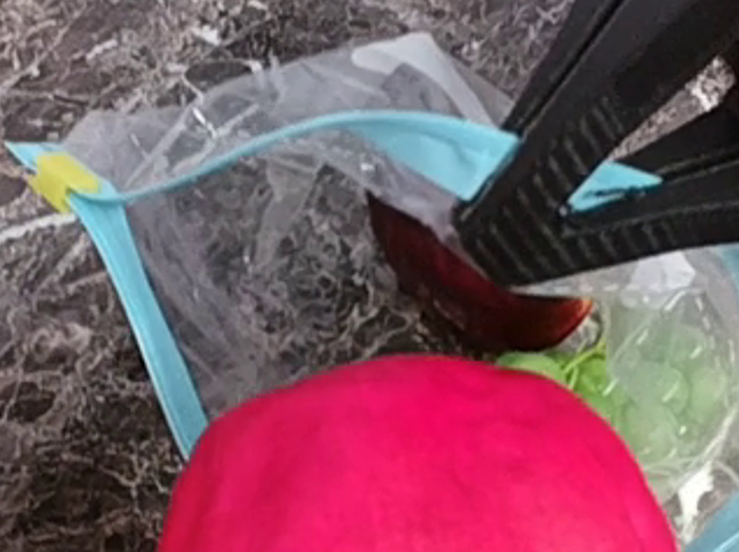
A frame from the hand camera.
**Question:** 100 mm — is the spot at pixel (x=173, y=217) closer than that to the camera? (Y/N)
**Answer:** N.

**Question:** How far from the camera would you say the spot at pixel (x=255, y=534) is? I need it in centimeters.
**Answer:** Depth: 8.1 cm.

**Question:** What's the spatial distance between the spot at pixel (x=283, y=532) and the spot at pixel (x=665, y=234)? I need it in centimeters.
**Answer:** My estimate is 8.3 cm.

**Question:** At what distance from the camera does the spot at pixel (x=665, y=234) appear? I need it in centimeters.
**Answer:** Its depth is about 12.8 cm.

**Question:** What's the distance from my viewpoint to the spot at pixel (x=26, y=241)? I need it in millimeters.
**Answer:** 264 mm, roughly.

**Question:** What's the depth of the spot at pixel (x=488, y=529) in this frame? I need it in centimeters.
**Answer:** Estimated at 7.8 cm.

